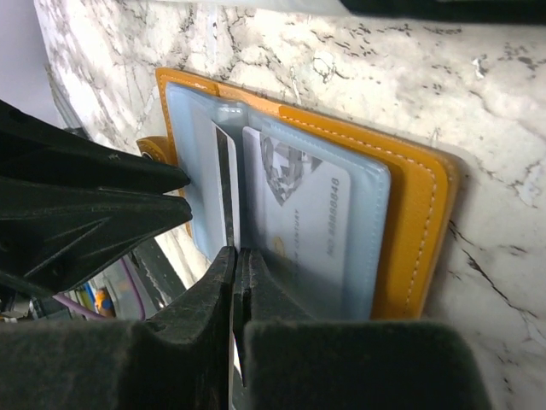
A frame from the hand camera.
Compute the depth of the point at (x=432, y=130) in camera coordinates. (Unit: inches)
3in.
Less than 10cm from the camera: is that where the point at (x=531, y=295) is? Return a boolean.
True
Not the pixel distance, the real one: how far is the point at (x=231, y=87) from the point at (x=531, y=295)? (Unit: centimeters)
11cm.
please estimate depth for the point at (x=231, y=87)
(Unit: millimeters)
140mm.
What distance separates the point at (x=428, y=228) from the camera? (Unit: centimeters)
8cm.
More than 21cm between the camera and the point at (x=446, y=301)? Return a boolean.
False
